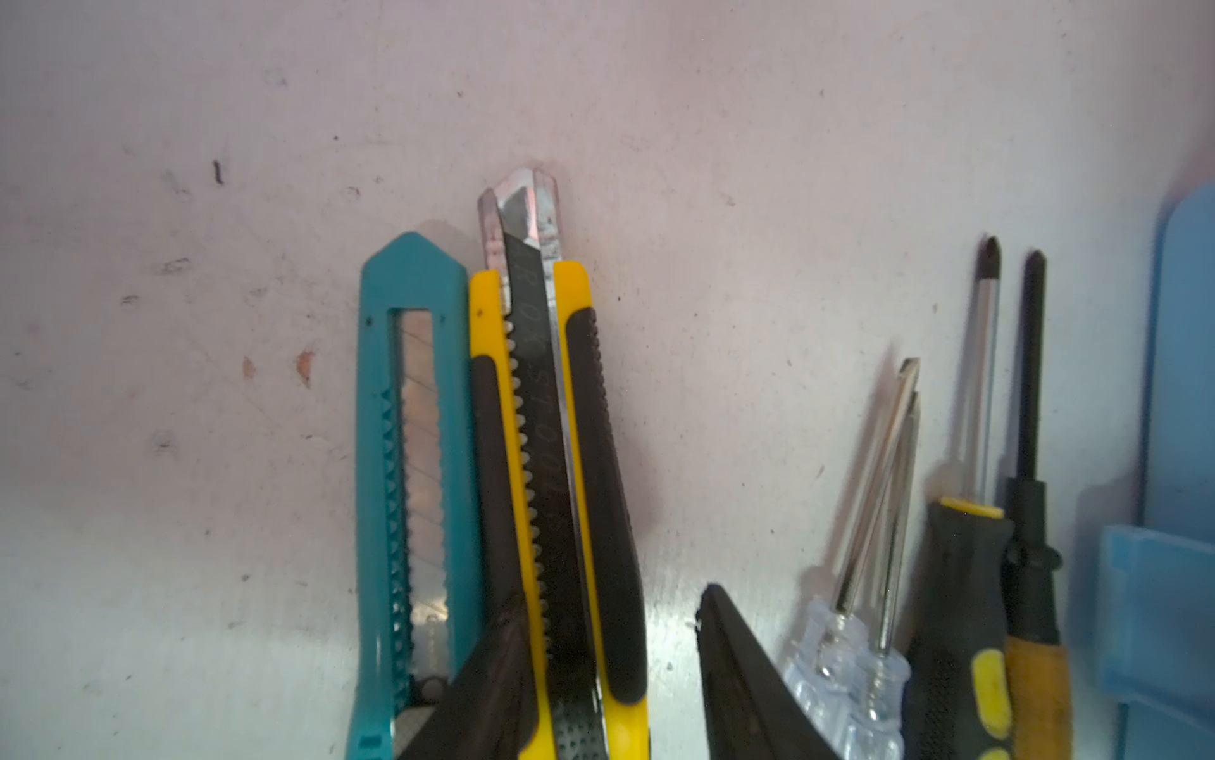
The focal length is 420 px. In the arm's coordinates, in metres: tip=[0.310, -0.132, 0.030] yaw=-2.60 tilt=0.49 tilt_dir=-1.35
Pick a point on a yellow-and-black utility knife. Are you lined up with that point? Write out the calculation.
Yellow-and-black utility knife: pixel (546, 452)
Spot straight below the gripper: (603, 605)
Offset right in the picture ~ -0.013 m
Offset up in the picture ~ 0.033 m
Picture right, in the arm's axes = (cos(yaw), sin(yaw)) = (cos(-2.60), sin(-2.60)) = (-0.857, -0.516)
Picture up, in the arm's axes = (-sin(yaw), cos(yaw)) = (0.516, -0.857)
Move = offset right * picture right + offset up * picture up = -0.013 * (-0.857, -0.516) + 0.033 * (0.516, -0.857) = (0.028, -0.022) m
Target = tip + move = (0.310, -0.132) + (0.028, -0.022) = (0.338, -0.154) m
Distance to move = sqrt(0.028**2 + (-0.022)**2) = 0.036 m
Lined up (within 0.02 m)? 0.036 >= 0.02, so no
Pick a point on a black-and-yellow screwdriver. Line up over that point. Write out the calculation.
Black-and-yellow screwdriver: pixel (955, 700)
Spot straight below the gripper: (603, 605)
Offset right in the picture ~ 0.094 m
Offset up in the picture ~ -0.031 m
Picture right, in the arm's axes = (cos(yaw), sin(yaw)) = (cos(-2.60), sin(-2.60)) = (-0.857, -0.516)
Picture up, in the arm's axes = (-sin(yaw), cos(yaw)) = (0.516, -0.857)
Move = offset right * picture right + offset up * picture up = 0.094 * (-0.857, -0.516) + (-0.031) * (0.516, -0.857) = (-0.097, -0.022) m
Target = tip + move = (0.310, -0.132) + (-0.097, -0.022) = (0.213, -0.154) m
Distance to move = sqrt((-0.097)**2 + (-0.022)**2) = 0.099 m
Lined up before the move (within 0.02 m)? 0.099 >= 0.02, so no
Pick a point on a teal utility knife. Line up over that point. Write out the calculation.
Teal utility knife: pixel (415, 476)
Spot straight below the gripper: (603, 605)
Offset right in the picture ~ -0.045 m
Offset up in the picture ~ 0.027 m
Picture right, in the arm's axes = (cos(yaw), sin(yaw)) = (cos(-2.60), sin(-2.60)) = (-0.857, -0.516)
Picture up, in the arm's axes = (-sin(yaw), cos(yaw)) = (0.516, -0.857)
Move = offset right * picture right + offset up * picture up = -0.045 * (-0.857, -0.516) + 0.027 * (0.516, -0.857) = (0.052, 0.000) m
Target = tip + move = (0.310, -0.132) + (0.052, 0.000) = (0.362, -0.132) m
Distance to move = sqrt(0.052**2 + 0.000**2) = 0.052 m
Lined up before the move (within 0.02 m)? 0.052 >= 0.02, so no
